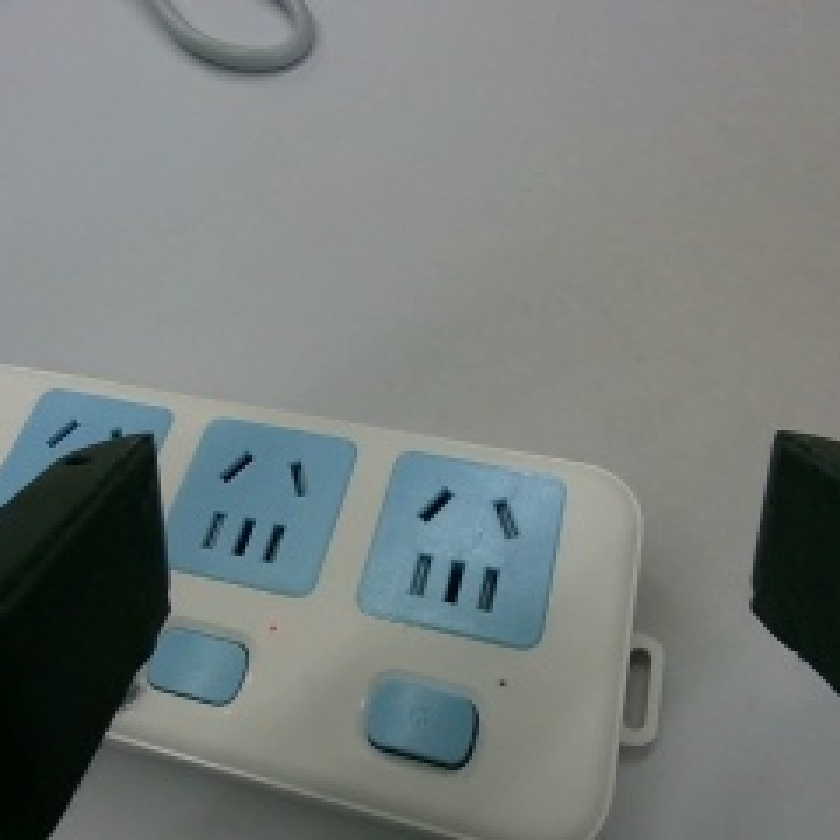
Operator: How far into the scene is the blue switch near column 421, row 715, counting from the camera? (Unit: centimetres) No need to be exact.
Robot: That's 13 centimetres.
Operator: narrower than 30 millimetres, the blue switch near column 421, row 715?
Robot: yes
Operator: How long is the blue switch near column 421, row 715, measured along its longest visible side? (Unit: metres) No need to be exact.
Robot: Around 0.02 metres, longest side.
